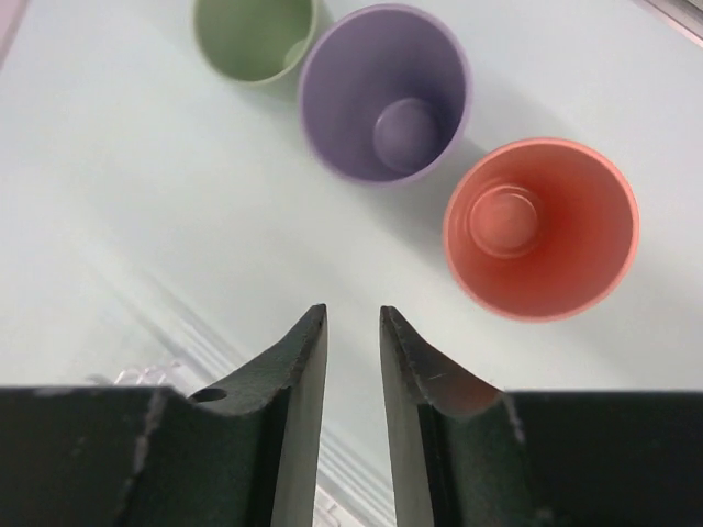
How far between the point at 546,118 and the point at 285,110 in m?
0.200

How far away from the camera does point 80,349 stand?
0.439 meters

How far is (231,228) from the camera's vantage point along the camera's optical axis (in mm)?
377

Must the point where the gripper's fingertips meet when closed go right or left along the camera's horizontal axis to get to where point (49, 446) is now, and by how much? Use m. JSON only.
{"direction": "left", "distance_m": 0.022}

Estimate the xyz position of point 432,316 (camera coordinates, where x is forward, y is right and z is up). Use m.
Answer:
(0.347, 0.061, -0.041)

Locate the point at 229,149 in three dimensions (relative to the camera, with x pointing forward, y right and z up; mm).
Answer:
(366, -109, 100)

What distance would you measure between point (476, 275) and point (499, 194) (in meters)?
0.098

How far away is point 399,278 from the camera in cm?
34.8

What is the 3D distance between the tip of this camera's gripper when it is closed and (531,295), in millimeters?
129

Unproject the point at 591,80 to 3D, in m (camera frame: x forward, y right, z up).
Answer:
(0.295, 0.163, 0.129)

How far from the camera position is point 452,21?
31.0 cm

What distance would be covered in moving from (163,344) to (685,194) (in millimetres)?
448

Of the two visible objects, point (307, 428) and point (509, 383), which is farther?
point (509, 383)

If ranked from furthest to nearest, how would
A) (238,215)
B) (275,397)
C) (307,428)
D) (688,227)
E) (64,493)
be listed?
(238,215), (688,227), (307,428), (275,397), (64,493)

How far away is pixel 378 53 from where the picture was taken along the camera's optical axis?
241 mm

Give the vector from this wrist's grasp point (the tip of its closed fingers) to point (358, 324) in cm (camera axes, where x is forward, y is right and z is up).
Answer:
(21.3, 0.3, -3.2)

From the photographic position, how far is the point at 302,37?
0.335 metres

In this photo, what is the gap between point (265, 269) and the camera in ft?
1.230

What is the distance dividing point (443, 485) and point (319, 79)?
8.25 inches

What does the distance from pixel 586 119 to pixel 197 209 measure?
1.046ft

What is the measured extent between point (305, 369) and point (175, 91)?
35.9 cm

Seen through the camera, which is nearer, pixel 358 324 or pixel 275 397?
pixel 275 397

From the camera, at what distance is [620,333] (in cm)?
31.5

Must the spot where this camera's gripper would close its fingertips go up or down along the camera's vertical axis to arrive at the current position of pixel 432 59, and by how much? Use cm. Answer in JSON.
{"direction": "up", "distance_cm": 13.3}

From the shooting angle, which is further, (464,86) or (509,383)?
(509,383)

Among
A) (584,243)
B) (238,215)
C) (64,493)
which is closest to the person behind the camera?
(64,493)

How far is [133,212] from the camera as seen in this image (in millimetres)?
399
